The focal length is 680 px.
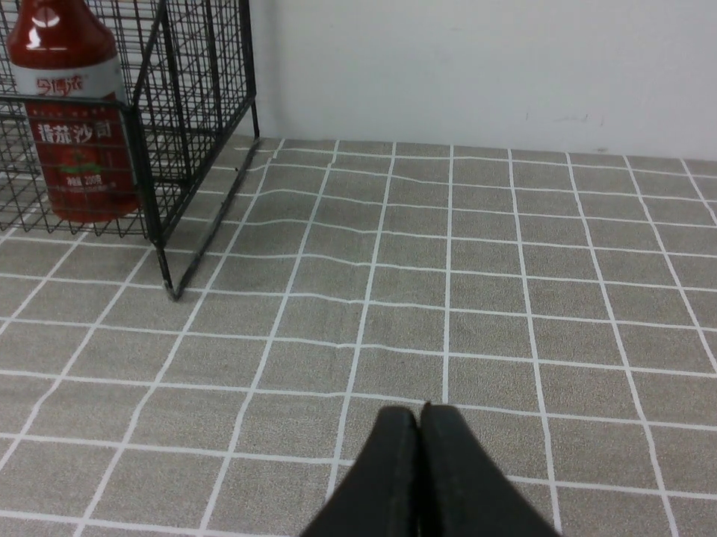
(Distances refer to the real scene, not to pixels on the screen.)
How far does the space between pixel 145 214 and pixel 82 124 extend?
0.053 metres

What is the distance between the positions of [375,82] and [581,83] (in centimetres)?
16.5

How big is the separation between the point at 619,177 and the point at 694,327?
0.610 feet

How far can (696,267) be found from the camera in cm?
42.8

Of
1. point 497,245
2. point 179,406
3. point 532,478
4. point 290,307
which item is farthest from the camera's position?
point 497,245

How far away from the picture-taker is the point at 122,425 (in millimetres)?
321

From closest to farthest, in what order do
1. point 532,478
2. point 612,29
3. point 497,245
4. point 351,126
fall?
point 532,478 < point 497,245 < point 612,29 < point 351,126

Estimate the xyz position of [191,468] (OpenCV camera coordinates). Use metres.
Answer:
(-0.073, 0.087, 0.300)

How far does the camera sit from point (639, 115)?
54.6 centimetres

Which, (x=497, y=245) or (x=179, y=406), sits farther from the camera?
(x=497, y=245)

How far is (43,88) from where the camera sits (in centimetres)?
33.4

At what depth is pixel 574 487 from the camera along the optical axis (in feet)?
0.947

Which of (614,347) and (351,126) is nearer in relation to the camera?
(614,347)

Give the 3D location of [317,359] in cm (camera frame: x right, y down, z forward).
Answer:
(-2.1, 4.8, 35.7)

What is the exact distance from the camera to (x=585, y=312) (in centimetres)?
39.0

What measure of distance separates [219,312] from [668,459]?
244mm

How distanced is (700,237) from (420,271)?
20.2cm

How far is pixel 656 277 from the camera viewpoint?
0.418 metres

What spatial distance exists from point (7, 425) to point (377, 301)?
195 millimetres

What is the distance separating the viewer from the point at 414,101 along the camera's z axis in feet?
1.842

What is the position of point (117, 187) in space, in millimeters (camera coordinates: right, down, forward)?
(-129, -44, 375)

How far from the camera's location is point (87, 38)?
0.337 metres

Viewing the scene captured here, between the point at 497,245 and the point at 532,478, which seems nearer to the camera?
the point at 532,478
